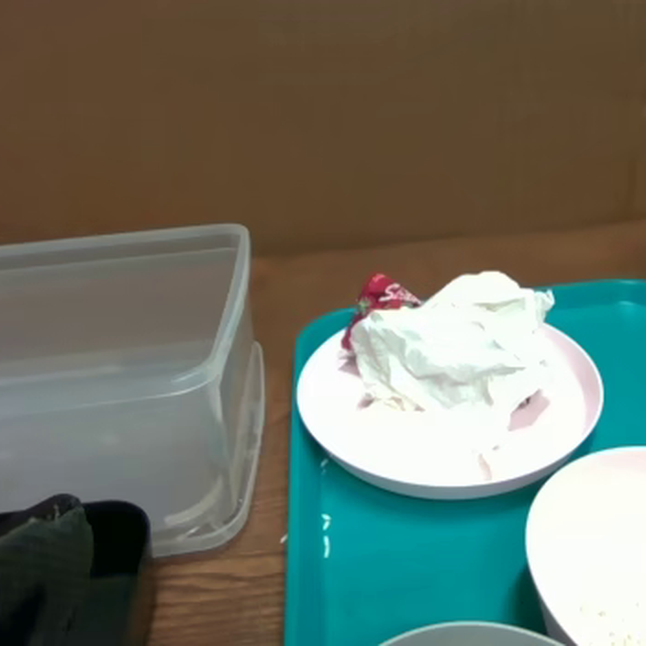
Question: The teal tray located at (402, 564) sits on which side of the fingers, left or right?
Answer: right

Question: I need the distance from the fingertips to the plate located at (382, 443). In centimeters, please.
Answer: 25.4 centimetres

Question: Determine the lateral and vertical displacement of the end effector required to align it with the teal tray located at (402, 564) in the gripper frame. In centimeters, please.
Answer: 1.2 centimetres to the right, 15.3 centimetres down

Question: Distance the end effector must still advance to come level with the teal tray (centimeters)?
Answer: 12.8 centimetres

